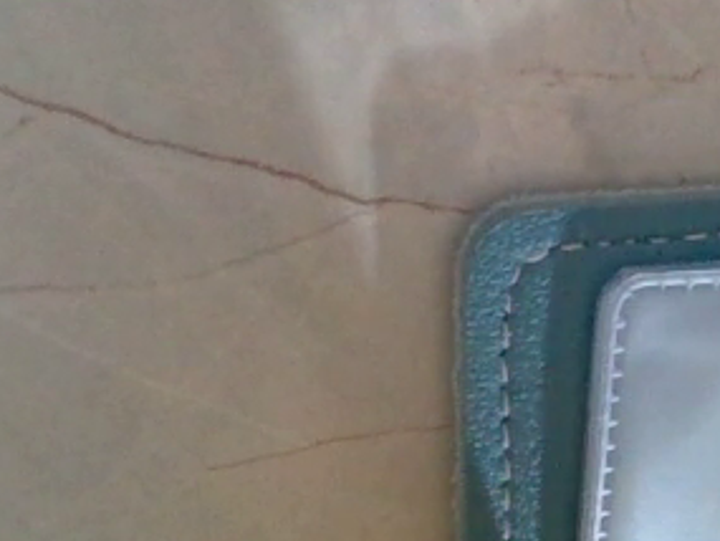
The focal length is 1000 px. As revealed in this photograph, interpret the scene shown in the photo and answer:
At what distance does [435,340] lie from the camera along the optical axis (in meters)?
0.077

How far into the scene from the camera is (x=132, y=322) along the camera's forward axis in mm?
73

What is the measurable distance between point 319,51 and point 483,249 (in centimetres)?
1.8

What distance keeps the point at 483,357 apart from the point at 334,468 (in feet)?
0.051

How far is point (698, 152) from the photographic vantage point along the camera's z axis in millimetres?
75

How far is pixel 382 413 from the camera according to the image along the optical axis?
3.11 inches

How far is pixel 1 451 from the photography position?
75 millimetres

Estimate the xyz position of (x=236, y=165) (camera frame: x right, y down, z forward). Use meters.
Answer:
(-0.008, -0.007, 0.070)

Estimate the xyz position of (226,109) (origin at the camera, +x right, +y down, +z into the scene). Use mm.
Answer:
(-9, -11, 69)

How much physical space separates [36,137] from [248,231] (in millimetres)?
15

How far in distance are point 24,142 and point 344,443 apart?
0.032m

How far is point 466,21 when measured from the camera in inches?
2.72

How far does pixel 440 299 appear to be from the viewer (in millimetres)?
76

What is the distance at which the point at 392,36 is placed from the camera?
6.9 centimetres

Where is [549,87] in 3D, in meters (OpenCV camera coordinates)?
(0.014, -0.013, 0.072)

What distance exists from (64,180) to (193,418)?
20 mm

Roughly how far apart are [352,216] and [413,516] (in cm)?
2.7

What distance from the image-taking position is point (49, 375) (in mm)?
73
